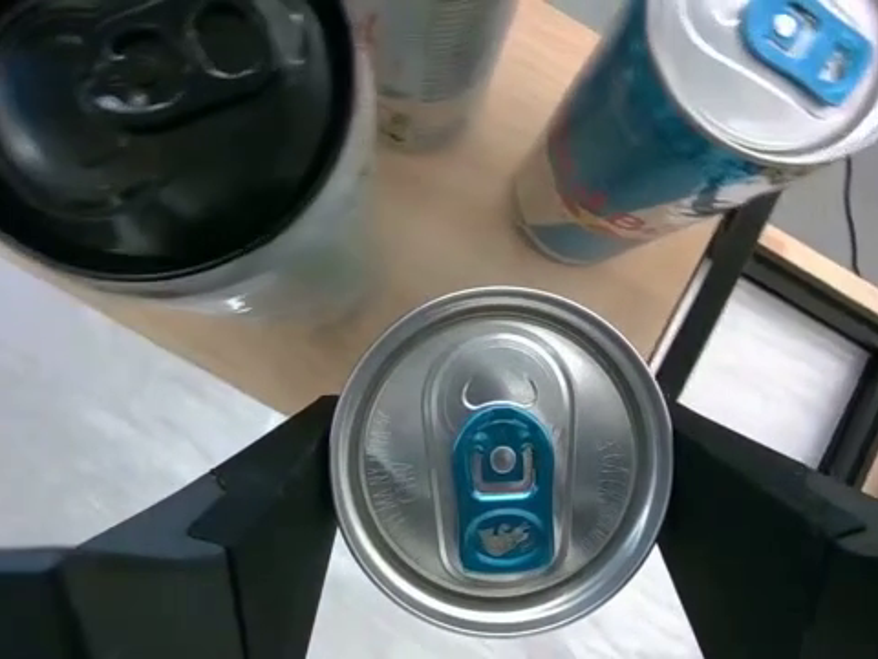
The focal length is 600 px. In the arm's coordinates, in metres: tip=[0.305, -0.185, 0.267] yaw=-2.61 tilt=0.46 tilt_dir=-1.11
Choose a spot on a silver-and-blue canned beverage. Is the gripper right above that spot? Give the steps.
Silver-and-blue canned beverage: at (502, 456)
Spot straight below the gripper: (504, 430)
Offset right in the picture ≈ -0.002 m
Offset up in the picture ≈ -0.002 m
Picture right, in the arm's axes = (cos(yaw), sin(yaw)) = (cos(-2.61), sin(-2.61)) = (-0.862, -0.507)
Picture up, in the arm's axes = (-sin(yaw), cos(yaw)) = (0.507, -0.862)
Move = offset right × picture right + offset up × picture up = -0.002 × (-0.862, -0.507) + (-0.002) × (0.507, -0.862) = (0.001, 0.003) m
New position = tip + move = (0.305, -0.185) + (0.001, 0.003) = (0.306, -0.182) m
Distance to move = √(0.001² + 0.003²) = 0.003 m
Lined up (within 0.02 m)? 0.003 < 0.02, so yes
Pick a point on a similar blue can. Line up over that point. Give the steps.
Similar blue can: at (743, 110)
Spot straight below the gripper: (504, 430)
Offset right in the picture ≈ 0.043 m
Offset up in the picture ≈ 0.057 m
Picture right, in the arm's axes = (cos(yaw), sin(yaw)) = (cos(-2.61), sin(-2.61)) = (-0.862, -0.507)
Picture up, in the arm's axes = (-sin(yaw), cos(yaw)) = (0.507, -0.862)
Move = offset right × picture right + offset up × picture up = 0.043 × (-0.862, -0.507) + 0.057 × (0.507, -0.862) = (-0.008, -0.071) m
New position = tip + move = (0.305, -0.185) + (-0.008, -0.071) = (0.297, -0.256) m
Distance to move = √((-0.008)² + (-0.071)²) = 0.071 m
Lined up already (within 0.02 m)? 0.071 ≥ 0.02, so no
